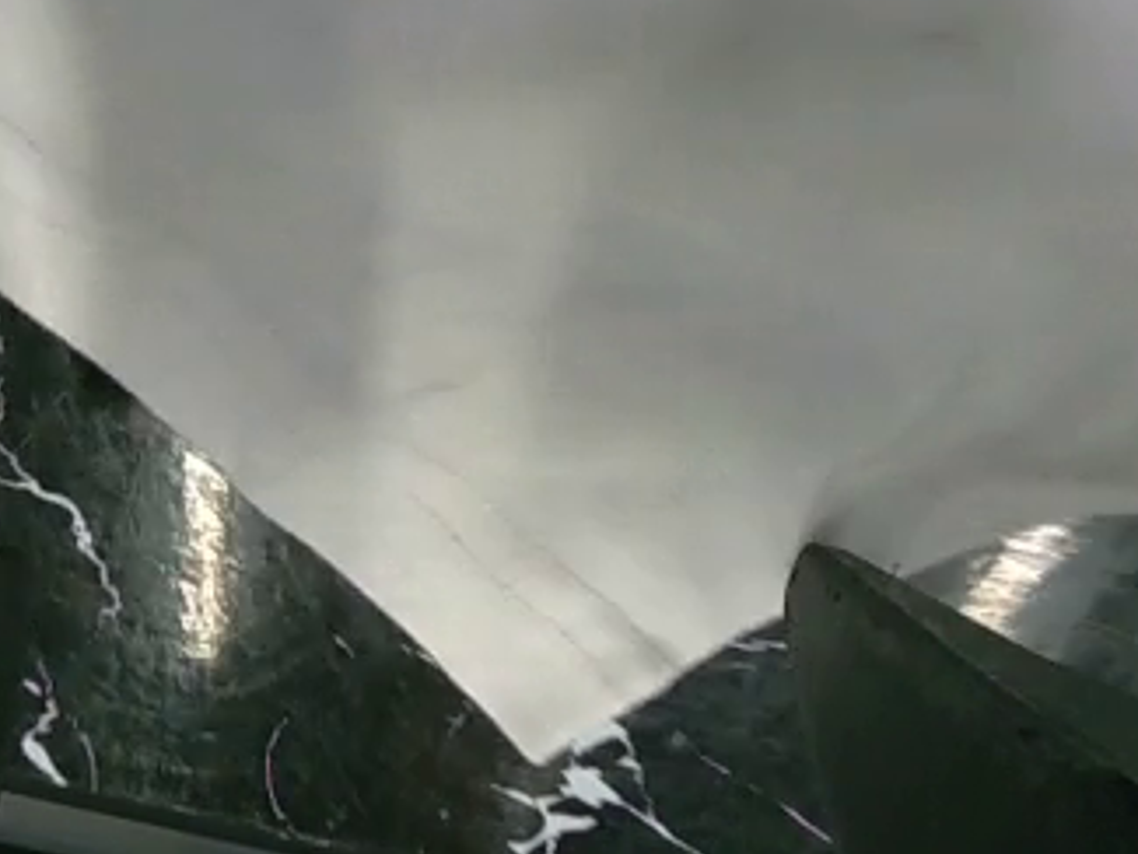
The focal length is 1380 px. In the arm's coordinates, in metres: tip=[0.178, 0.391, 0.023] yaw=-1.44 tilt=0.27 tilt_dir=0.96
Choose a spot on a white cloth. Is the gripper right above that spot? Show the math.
White cloth: at (660, 68)
Spot straight below the gripper: (424, 516)
Offset right in the image ≈ 0.022 m
Offset up in the image ≈ 0.058 m
Image right, in the arm's axes = (cos(yaw), sin(yaw)) = (cos(-1.44), sin(-1.44)) = (0.130, -0.991)
Image up, in the arm's axes = (-sin(yaw), cos(yaw)) = (0.991, 0.130)
Move = offset right × image right + offset up × image up = 0.022 × (0.130, -0.991) + 0.058 × (0.991, 0.130) = (0.060, -0.014) m
New position = tip + move = (0.178, 0.391) + (0.060, -0.014) = (0.238, 0.377) m
Distance to move = √(0.060² + (-0.014)²) = 0.062 m
Lined up (within 0.02 m)? 0.062 ≥ 0.02, so no
